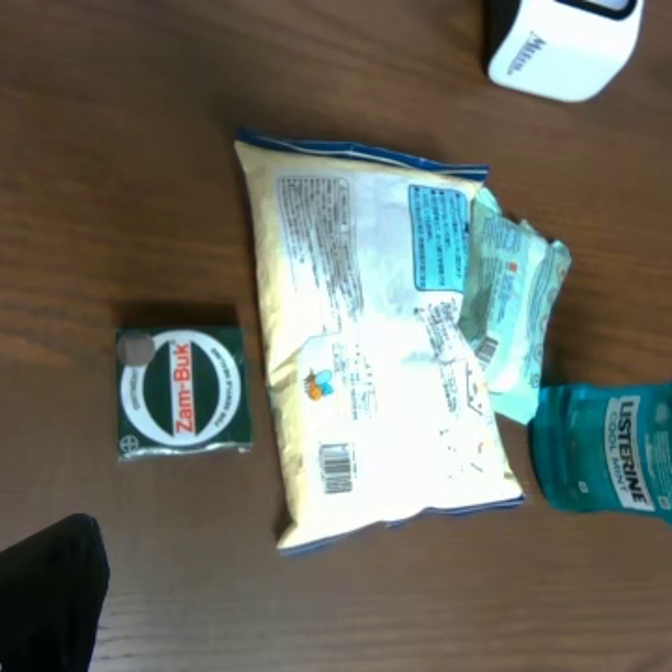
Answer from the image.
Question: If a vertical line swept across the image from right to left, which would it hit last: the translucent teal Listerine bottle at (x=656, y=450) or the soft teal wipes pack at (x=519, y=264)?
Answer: the soft teal wipes pack

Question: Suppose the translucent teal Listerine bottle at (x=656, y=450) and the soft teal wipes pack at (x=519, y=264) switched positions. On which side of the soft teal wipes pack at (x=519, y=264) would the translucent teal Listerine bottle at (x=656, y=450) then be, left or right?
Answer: left

